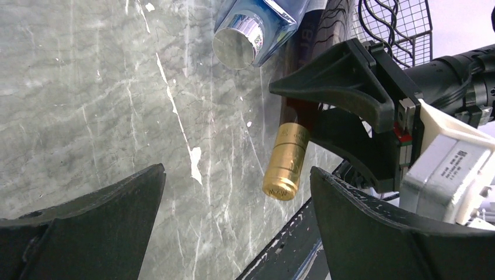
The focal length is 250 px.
the wine bottle at (297, 110) side-to-side offset from the gripper axis (cm; use signs: + is right):
5.2
fingers to the wine bottle at (297, 110) forward along the gripper's pointing direction (cm):
8.9
the blue bottle at (257, 24) lateral side relative to the gripper:
right
forward distance from the gripper tips along the tool axis to the silver cap (cm):
8.8
camera range to the blue bottle at (257, 24) (cm):
18.2
